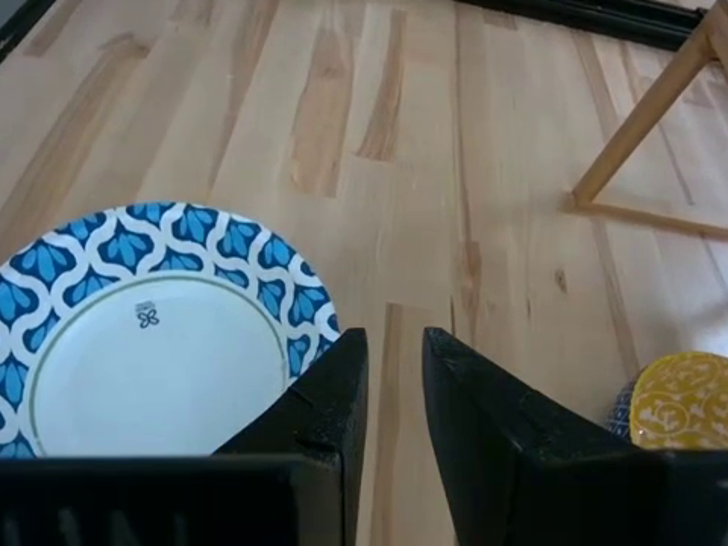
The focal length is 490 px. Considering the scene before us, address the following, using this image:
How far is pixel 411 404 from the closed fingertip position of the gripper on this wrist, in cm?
19.0

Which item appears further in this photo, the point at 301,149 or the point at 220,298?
the point at 301,149

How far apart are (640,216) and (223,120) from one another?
0.35m

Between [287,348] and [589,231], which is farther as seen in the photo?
[589,231]

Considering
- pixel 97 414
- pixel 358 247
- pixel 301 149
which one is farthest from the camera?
pixel 301 149

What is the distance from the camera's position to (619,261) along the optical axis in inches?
15.03

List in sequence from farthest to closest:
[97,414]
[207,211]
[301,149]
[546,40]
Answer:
1. [546,40]
2. [301,149]
3. [207,211]
4. [97,414]

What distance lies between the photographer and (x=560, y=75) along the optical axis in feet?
1.69

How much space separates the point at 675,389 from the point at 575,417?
0.27 m

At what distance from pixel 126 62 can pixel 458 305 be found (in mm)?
335

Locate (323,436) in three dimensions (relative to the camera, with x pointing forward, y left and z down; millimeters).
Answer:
(62, 5, 21)

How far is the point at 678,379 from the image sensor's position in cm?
27.9

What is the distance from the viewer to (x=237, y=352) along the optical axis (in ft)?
0.93

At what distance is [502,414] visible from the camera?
0.07 metres

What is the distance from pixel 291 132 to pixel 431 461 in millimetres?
267

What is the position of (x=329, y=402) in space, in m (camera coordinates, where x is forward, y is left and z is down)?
(0.071, 0.005, 0.019)

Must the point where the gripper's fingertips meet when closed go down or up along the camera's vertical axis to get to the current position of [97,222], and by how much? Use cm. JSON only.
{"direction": "up", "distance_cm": 4.6}

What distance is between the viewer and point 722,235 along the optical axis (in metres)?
0.42

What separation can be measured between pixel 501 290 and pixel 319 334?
0.15 meters

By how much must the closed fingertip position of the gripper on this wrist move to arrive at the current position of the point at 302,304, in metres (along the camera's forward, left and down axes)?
(0.161, 0.043, -0.001)

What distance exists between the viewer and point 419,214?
1.221ft

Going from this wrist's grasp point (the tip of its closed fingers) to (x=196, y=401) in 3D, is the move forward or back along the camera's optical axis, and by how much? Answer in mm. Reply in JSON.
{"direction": "forward", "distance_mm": 152}

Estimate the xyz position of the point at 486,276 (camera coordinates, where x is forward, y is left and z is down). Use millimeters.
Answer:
(350, -86, 3)

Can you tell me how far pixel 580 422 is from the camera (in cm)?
6.5

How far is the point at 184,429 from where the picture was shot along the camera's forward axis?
25.1cm

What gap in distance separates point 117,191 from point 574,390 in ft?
1.07

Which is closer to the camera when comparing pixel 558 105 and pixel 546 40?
pixel 558 105
